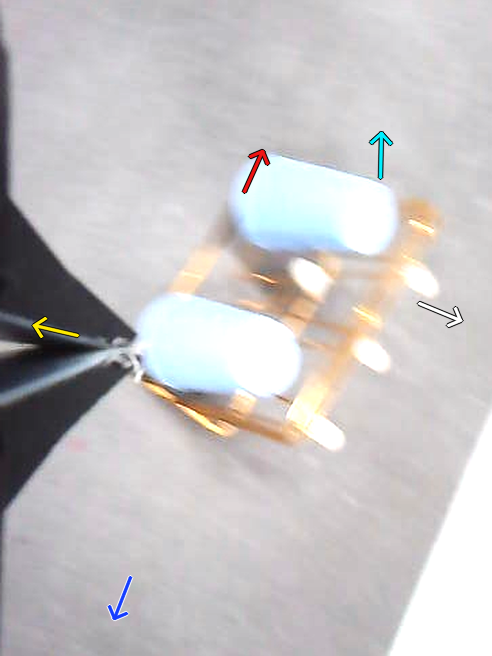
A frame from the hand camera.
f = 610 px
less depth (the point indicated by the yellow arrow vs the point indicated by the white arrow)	point indicated by the yellow arrow
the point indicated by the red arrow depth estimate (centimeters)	60.2
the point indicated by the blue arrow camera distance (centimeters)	55.0
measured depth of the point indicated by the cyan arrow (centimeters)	68.8
